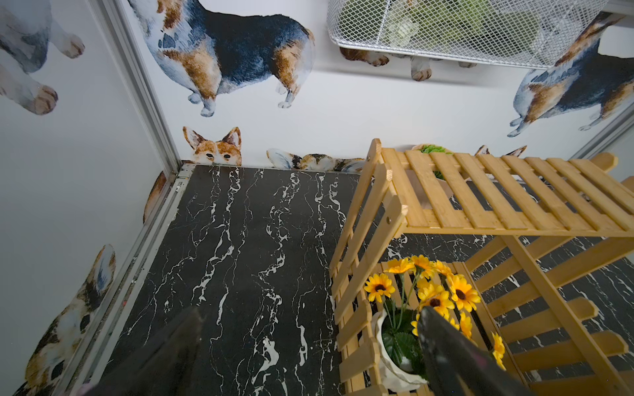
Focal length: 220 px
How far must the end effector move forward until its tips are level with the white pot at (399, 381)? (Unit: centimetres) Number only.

7.6

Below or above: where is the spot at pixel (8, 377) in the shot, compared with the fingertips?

below

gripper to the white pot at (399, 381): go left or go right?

right

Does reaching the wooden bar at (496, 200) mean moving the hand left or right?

right

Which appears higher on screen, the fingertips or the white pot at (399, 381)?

the fingertips

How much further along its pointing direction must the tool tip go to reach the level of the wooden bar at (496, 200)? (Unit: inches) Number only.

4.8

